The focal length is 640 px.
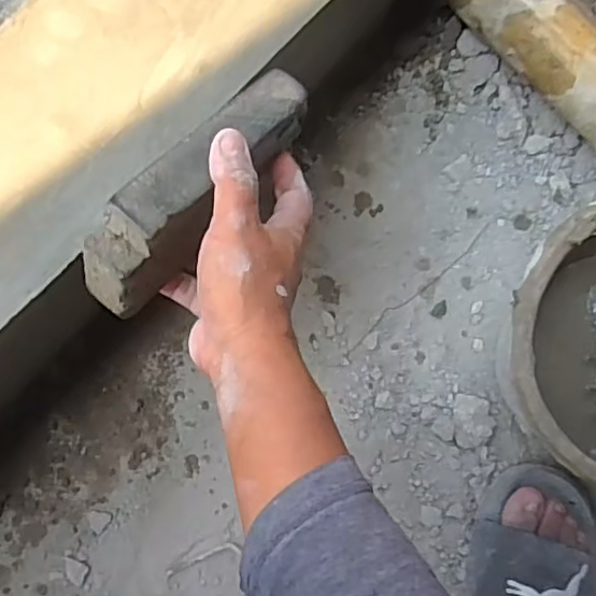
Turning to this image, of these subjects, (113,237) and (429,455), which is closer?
(113,237)

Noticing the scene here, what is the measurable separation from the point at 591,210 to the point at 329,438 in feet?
0.98

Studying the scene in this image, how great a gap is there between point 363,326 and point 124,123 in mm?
312

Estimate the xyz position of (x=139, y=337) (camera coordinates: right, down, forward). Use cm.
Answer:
(-14.3, 3.6, 57.0)

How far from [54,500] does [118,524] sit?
62mm

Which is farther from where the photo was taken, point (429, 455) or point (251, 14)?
point (429, 455)

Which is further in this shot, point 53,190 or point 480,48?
point 480,48

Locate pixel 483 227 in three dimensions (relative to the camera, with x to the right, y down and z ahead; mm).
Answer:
(184, -68, 656)

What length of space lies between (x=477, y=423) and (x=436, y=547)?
125 millimetres

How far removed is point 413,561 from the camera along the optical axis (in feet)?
1.02

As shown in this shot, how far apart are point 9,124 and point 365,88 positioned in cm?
34.9

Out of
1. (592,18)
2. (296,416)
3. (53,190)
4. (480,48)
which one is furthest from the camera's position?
(480,48)

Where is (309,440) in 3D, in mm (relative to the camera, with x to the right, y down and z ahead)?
(6, 74, 324)

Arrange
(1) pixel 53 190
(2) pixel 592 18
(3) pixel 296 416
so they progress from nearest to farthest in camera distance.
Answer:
1. (3) pixel 296 416
2. (1) pixel 53 190
3. (2) pixel 592 18

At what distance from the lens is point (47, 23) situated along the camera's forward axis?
1.299 feet

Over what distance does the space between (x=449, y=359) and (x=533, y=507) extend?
156 millimetres

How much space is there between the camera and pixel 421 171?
653 millimetres

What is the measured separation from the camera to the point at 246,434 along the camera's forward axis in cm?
32.9

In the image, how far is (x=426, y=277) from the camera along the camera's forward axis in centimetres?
64.4

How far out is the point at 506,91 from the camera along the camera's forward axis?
644 millimetres

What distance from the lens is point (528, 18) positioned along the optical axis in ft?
1.87

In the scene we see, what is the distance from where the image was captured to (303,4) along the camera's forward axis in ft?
1.39

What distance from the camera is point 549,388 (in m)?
0.59
